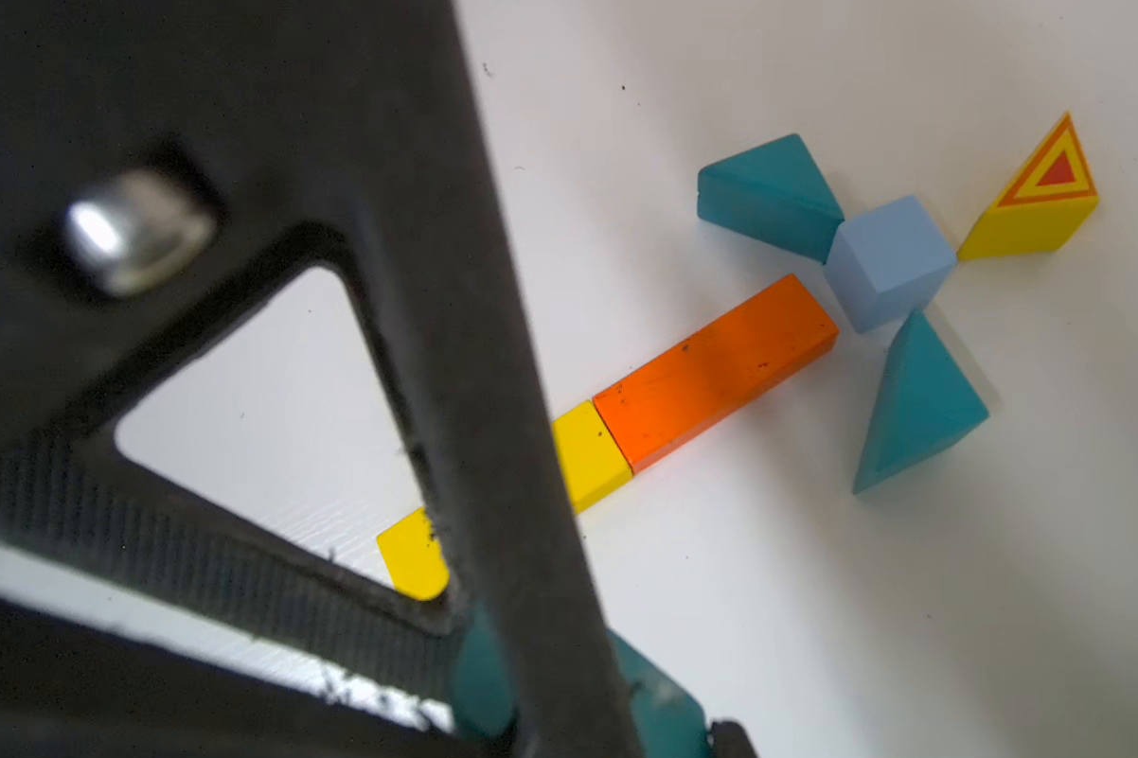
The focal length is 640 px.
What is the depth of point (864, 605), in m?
0.21
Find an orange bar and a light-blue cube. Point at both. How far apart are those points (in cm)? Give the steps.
Orange bar: pixel (779, 330), depth ≈ 23.7 cm
Light-blue cube: pixel (893, 259), depth ≈ 22.3 cm
Gap across the image ≈ 4.1 cm
Depth gap = 23.7 - 22.3 = 1.4 cm
Total distance = √(gap across the image² + depth gap²) = √(4.1² + 1.4²) = 4.3 cm
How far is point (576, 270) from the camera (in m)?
0.27
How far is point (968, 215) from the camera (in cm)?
25.5
